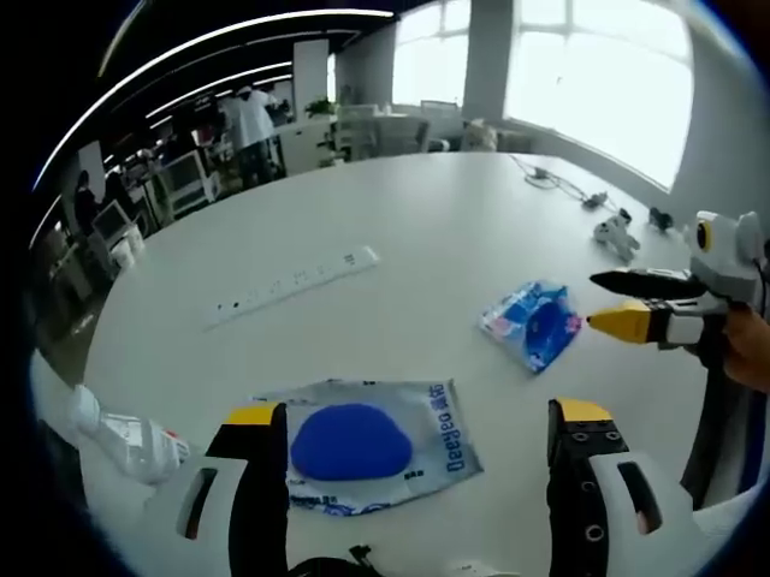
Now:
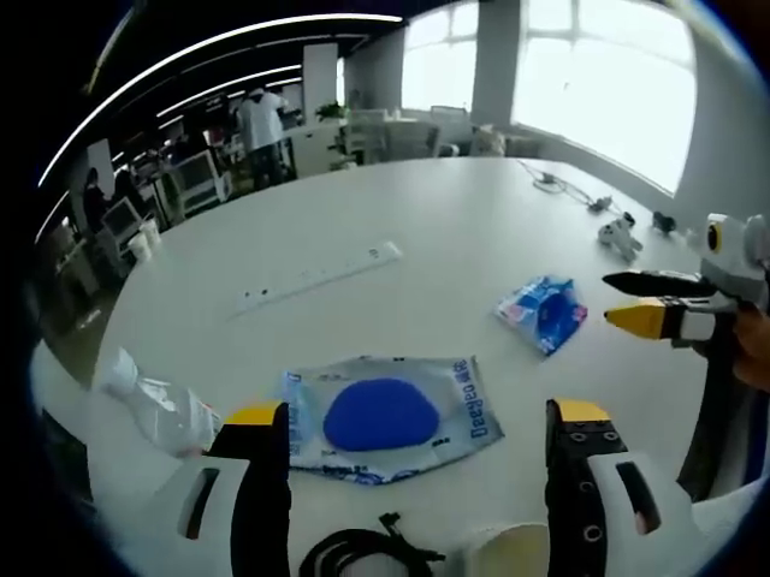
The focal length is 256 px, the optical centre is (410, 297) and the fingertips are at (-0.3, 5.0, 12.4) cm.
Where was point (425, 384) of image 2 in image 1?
[397, 411]
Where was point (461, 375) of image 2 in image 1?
[437, 401]
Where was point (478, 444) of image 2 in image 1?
[454, 478]
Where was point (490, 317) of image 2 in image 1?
[474, 330]
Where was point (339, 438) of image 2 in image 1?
[307, 466]
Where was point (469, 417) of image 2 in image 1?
[445, 449]
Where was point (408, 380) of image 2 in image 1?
[379, 406]
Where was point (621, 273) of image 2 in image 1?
[609, 272]
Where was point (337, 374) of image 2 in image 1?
[304, 399]
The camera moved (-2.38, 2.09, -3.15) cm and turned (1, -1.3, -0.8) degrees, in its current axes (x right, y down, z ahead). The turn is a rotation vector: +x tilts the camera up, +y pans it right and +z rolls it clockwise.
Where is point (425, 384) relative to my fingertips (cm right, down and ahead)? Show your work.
Match in image 1: (397, 411)
Lens distortion: too large to triangulate
Depth by eye ≈ 25.4 cm
Right of the camera ≈ 1.6 cm
Down from the camera ≈ 9.0 cm
Offset = (right, down, depth) − fingertips = (1.6, 9.0, 25.4) − (-0.3, 5.0, 12.4) = (1.9, 4.0, 13.0) cm
Between the fingers? no
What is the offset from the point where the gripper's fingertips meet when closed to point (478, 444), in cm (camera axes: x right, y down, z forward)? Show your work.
Match in image 1: (454, 478)
Lens distortion: too large to triangulate
Depth by eye ≈ 20.8 cm
Right of the camera ≈ 6.5 cm
Down from the camera ≈ 13.9 cm
Offset = (right, down, depth) − fingertips = (6.5, 13.9, 20.8) − (-0.3, 5.0, 12.4) = (6.8, 8.9, 8.4) cm
Between the fingers? no
